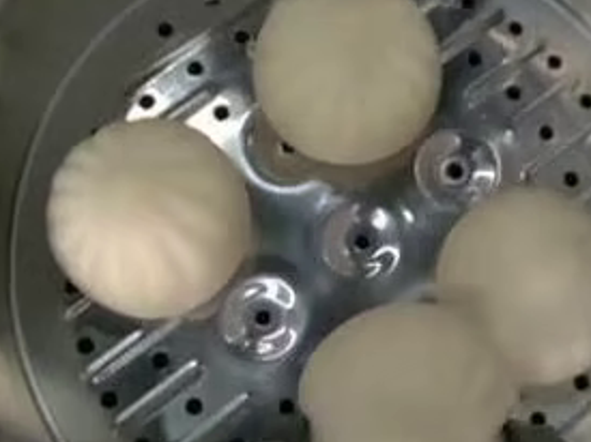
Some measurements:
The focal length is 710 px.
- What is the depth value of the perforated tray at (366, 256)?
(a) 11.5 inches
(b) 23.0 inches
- (a)
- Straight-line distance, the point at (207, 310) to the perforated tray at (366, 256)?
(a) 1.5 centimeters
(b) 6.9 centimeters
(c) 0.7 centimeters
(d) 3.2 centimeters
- (b)
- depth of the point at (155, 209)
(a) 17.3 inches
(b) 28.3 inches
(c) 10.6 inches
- (c)
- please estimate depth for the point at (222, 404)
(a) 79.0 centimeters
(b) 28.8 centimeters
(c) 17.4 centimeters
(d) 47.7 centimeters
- (b)
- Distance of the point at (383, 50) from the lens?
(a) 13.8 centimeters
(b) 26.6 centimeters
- (b)
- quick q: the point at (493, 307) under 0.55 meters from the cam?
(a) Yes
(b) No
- (a)
